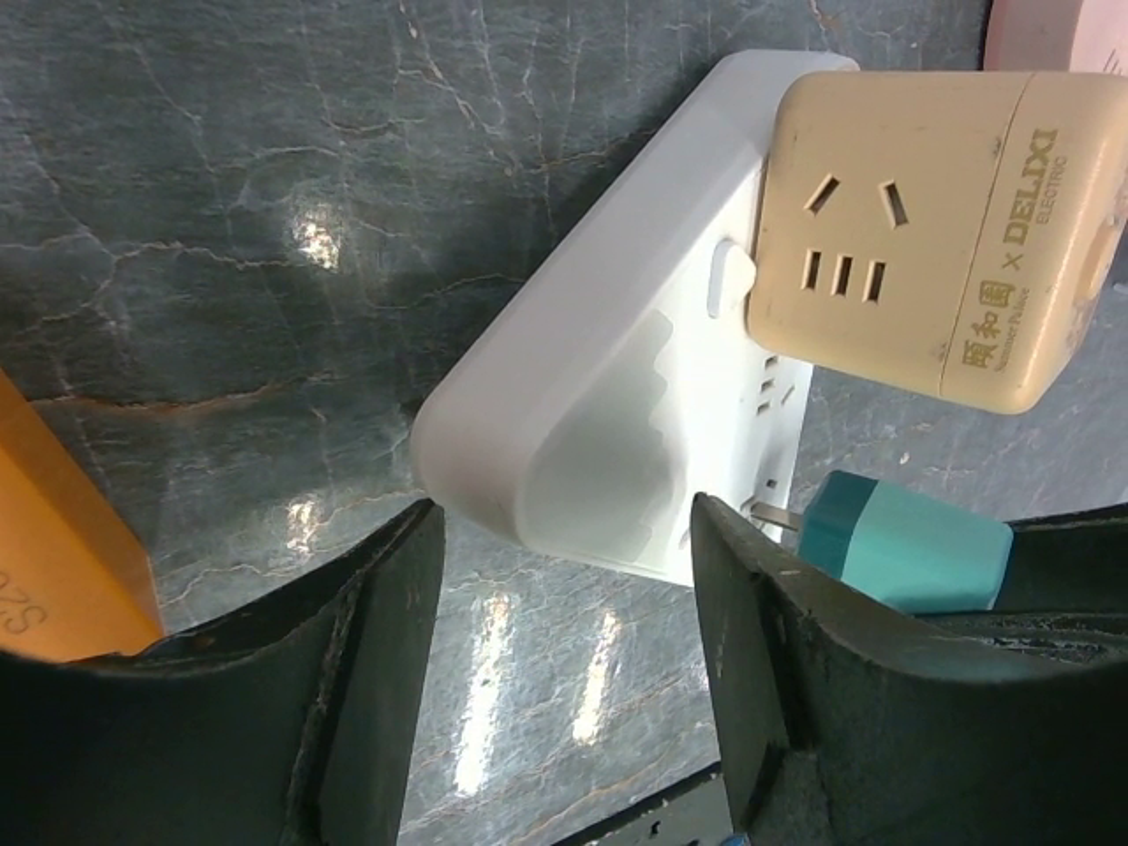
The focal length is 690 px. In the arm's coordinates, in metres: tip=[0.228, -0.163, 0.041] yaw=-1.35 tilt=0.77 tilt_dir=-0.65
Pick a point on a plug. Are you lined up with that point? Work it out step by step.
Plug: at (905, 547)
Spot straight below the gripper: (566, 511)
Offset right in the picture ≈ 0.066 m
Offset up in the picture ≈ -0.014 m
Picture right, in the arm's axes = (cos(yaw), sin(yaw)) = (cos(-1.35), sin(-1.35)) = (0.219, -0.976)
Picture up, in the arm's axes = (-sin(yaw), cos(yaw)) = (0.976, 0.219)
Move = offset right × picture right + offset up × picture up = 0.066 × (0.219, -0.976) + (-0.014) × (0.976, 0.219) = (0.001, -0.067) m
Goal = tip + move = (0.228, -0.163) + (0.001, -0.067) = (0.229, -0.230) m
Distance to move = √(0.001² + (-0.067)²) = 0.067 m
Lined up (within 0.02 m)? 0.067 ≥ 0.02, so no
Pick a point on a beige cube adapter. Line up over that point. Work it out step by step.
Beige cube adapter: at (924, 230)
Spot straight below the gripper: (566, 511)
Offset right in the picture ≈ 0.047 m
Offset up in the picture ≈ 0.060 m
Picture right, in the arm's axes = (cos(yaw), sin(yaw)) = (cos(-1.35), sin(-1.35)) = (0.219, -0.976)
Picture up, in the arm's axes = (-sin(yaw), cos(yaw)) = (0.976, 0.219)
Move = offset right × picture right + offset up × picture up = 0.047 × (0.219, -0.976) + 0.060 × (0.976, 0.219) = (0.069, -0.033) m
Goal = tip + move = (0.228, -0.163) + (0.069, -0.033) = (0.297, -0.196) m
Distance to move = √(0.069² + (-0.033)²) = 0.076 m
Lined up to begin with (within 0.02 m)? 0.076 ≥ 0.02, so no
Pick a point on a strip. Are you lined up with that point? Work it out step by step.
Strip: at (617, 404)
Spot straight below the gripper: (566, 511)
Offset right in the picture ≈ 0.003 m
Offset up in the picture ≈ 0.028 m
Picture right, in the arm's axes = (cos(yaw), sin(yaw)) = (cos(-1.35), sin(-1.35)) = (0.219, -0.976)
Picture up, in the arm's axes = (-sin(yaw), cos(yaw)) = (0.976, 0.219)
Move = offset right × picture right + offset up × picture up = 0.003 × (0.219, -0.976) + 0.028 × (0.976, 0.219) = (0.028, 0.003) m
Goal = tip + move = (0.228, -0.163) + (0.028, 0.003) = (0.256, -0.160) m
Distance to move = √(0.028² + 0.003²) = 0.028 m
Lined up (within 0.02 m)? 0.028 ≥ 0.02, so no
